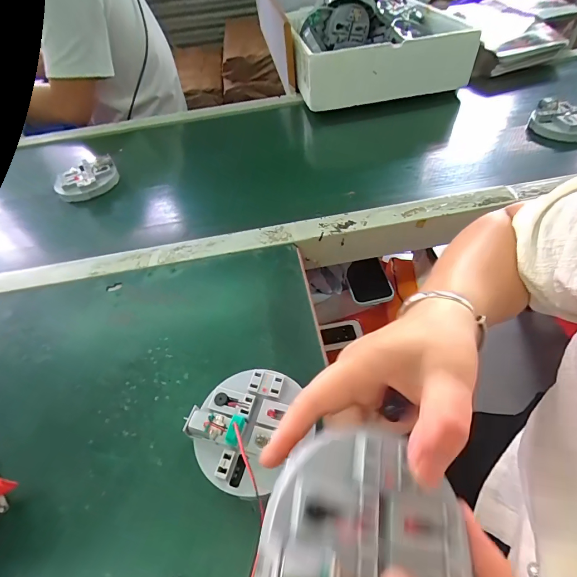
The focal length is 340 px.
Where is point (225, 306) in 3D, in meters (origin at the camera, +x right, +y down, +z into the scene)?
(-0.073, 0.020, 0.396)

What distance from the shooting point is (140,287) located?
0.42 m

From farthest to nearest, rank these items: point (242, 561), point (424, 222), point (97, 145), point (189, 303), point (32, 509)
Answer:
1. point (97, 145)
2. point (424, 222)
3. point (189, 303)
4. point (32, 509)
5. point (242, 561)

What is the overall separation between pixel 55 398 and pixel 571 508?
0.43 metres

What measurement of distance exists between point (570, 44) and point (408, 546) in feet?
3.59

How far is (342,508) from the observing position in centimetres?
15.5

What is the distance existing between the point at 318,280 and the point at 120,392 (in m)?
0.37

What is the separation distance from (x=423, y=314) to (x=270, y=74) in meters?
2.13

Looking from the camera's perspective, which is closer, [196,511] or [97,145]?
[196,511]

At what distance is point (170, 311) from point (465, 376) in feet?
1.04

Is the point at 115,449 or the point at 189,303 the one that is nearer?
the point at 115,449

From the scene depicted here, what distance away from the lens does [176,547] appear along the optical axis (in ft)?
0.84

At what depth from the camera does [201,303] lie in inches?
15.73

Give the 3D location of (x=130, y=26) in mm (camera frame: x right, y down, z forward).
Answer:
(-343, -570, 738)

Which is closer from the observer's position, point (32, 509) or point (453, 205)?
point (32, 509)

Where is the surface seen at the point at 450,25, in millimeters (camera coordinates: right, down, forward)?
(349, -565, 729)

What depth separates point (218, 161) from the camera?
1.02m

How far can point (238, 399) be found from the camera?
30.2 centimetres

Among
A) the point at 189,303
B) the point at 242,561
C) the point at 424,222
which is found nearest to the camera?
the point at 242,561

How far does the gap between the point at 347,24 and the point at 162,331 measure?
0.77 meters

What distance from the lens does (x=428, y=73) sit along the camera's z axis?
2.424ft

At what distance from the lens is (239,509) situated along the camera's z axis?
0.867ft

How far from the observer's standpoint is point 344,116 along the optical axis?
0.69 m
